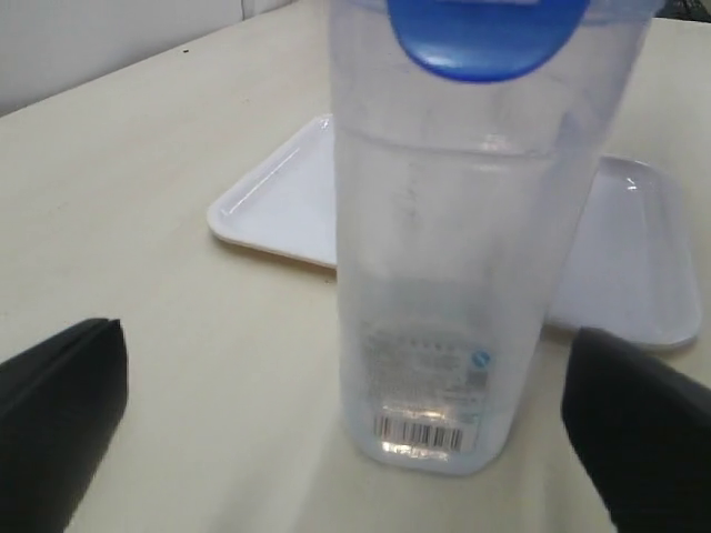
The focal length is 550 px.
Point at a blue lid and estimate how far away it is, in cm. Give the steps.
Pixel: (480, 41)
Edges: (399, 41), (567, 41)
Size in pixels = 567 - 399 = 168 px
Physical size ≈ 2.9 cm
Depth = focal length * physical size / size in pixels = 550 * 2.9 / 168 = 9.5 cm
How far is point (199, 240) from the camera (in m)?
0.315
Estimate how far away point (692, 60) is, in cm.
59.2
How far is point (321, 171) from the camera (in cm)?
38.1
